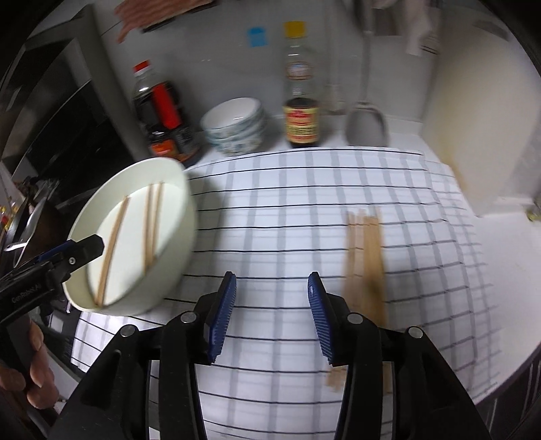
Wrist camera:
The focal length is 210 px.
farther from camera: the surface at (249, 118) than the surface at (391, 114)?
no
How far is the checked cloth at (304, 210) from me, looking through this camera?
315 mm, roughly.
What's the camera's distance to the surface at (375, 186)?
322 mm or so.
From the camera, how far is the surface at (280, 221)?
Around 310 mm.
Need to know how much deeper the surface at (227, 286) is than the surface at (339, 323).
Around 30 mm, I think.
